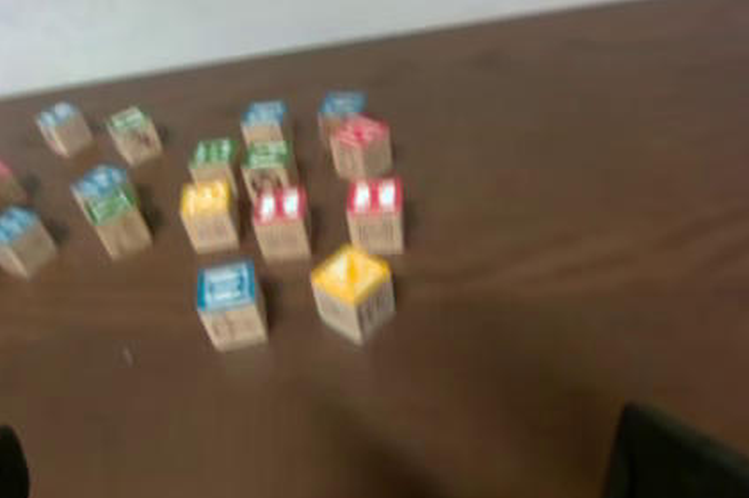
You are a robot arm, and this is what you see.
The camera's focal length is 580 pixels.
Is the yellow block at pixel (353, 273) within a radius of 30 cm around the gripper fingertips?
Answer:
yep
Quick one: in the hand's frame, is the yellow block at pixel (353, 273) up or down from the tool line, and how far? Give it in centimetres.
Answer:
5.6 cm down
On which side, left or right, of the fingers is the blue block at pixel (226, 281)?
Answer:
left
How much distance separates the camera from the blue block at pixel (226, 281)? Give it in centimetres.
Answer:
roughly 30.3 cm
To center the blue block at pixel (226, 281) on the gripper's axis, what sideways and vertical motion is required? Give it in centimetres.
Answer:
4.3 cm left / 6.5 cm down
